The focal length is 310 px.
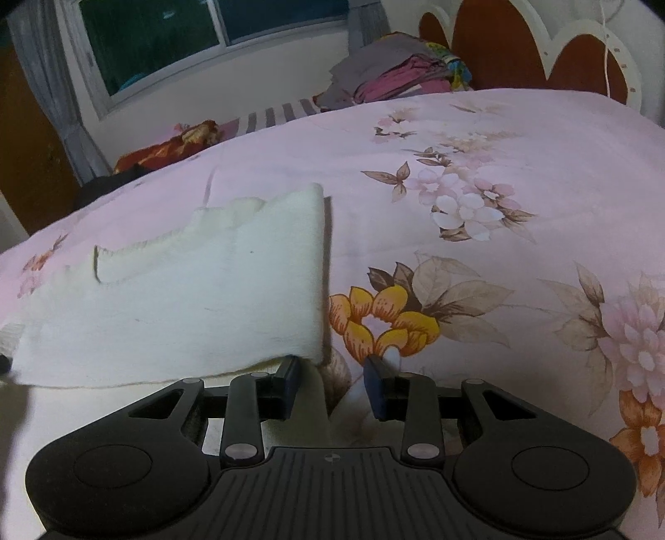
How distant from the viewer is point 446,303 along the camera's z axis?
0.172 m

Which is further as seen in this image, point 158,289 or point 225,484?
point 158,289

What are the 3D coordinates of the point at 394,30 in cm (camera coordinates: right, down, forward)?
(34.9, -148.2, 129.3)

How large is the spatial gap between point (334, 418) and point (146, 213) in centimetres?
33.2

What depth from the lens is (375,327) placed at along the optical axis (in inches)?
6.64

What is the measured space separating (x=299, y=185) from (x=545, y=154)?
0.275m

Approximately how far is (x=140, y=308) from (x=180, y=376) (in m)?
0.085

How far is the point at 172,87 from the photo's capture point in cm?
133.4

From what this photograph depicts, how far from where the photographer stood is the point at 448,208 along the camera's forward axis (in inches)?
8.98

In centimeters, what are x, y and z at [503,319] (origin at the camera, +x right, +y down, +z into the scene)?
(9.6, 1.8, 15.5)

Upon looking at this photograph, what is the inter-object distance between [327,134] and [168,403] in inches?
14.52

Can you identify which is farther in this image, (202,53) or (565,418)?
(202,53)

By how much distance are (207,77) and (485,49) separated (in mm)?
1446

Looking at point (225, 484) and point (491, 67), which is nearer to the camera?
point (225, 484)

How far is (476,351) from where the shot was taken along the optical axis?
0.484ft

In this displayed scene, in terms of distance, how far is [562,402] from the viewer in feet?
0.379

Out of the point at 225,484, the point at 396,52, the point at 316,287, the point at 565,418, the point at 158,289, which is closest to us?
the point at 225,484

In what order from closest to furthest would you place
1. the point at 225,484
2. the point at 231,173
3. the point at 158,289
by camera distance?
the point at 225,484 → the point at 158,289 → the point at 231,173

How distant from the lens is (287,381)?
0.333ft

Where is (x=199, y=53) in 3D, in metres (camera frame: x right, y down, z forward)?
(-0.764, -1.333, 1.257)

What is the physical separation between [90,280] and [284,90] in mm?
1682

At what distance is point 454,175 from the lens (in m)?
0.259

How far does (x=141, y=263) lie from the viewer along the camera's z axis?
9.85 inches
